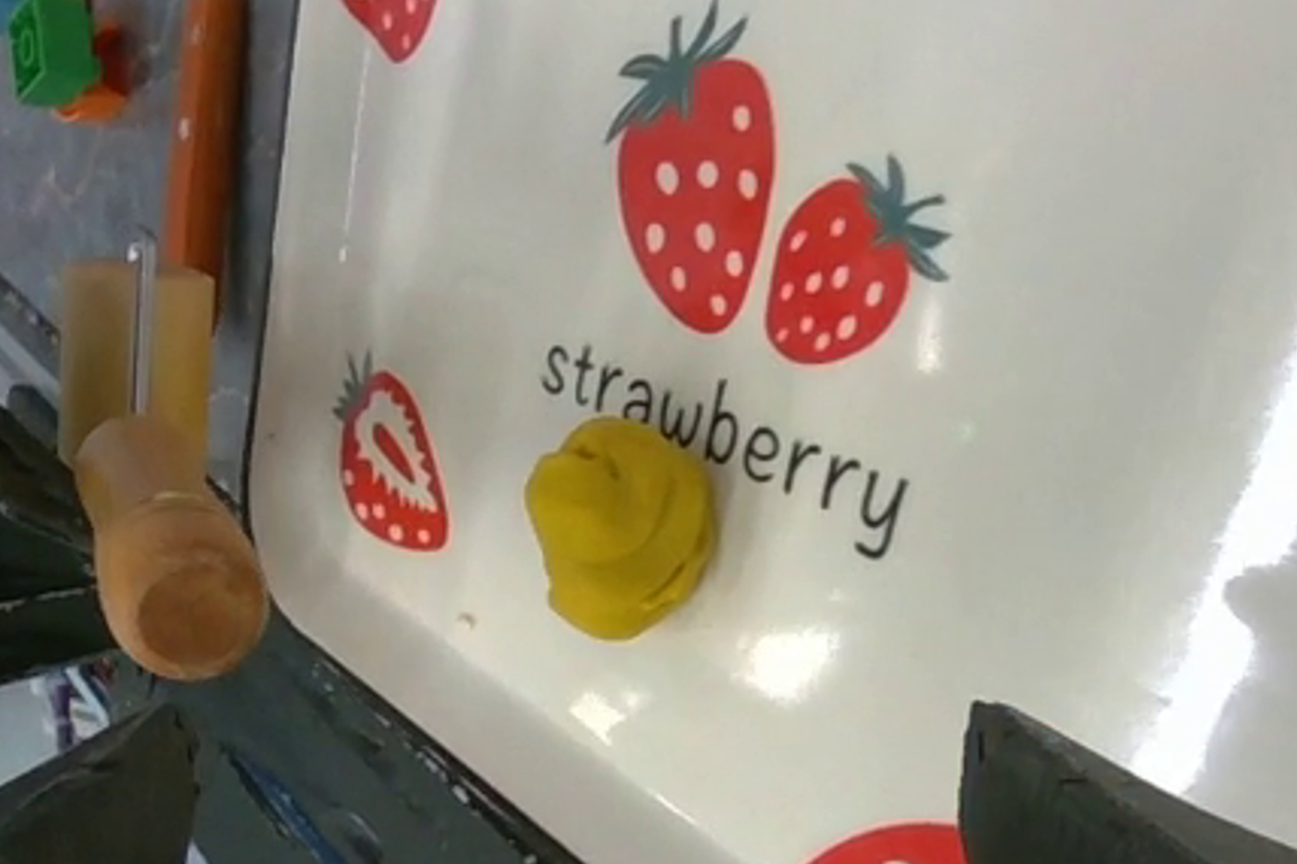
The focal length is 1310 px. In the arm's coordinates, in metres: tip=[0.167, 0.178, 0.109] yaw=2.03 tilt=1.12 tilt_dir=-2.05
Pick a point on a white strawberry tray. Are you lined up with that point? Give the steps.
White strawberry tray: pixel (1219, 280)
Spot straight below the gripper: (1057, 655)
Offset right in the picture ≈ 0.025 m
Offset up in the picture ≈ 0.057 m
Picture right, in the arm's axes = (cos(yaw), sin(yaw)) = (cos(2.03), sin(2.03)) = (-0.443, 0.896)
Picture up, in the arm's axes = (-sin(yaw), cos(yaw)) = (-0.896, -0.443)
Move = offset right × picture right + offset up × picture up = 0.025 × (-0.443, 0.896) + 0.057 × (-0.896, -0.443) = (-0.062, -0.003) m
Target = tip + move = (0.167, 0.178) + (-0.062, -0.003) = (0.105, 0.175) m
Length of the move = √((-0.062)² + (-0.003)²) = 0.062 m
Lined up (within 0.02 m)? 0.062 ≥ 0.02, so no
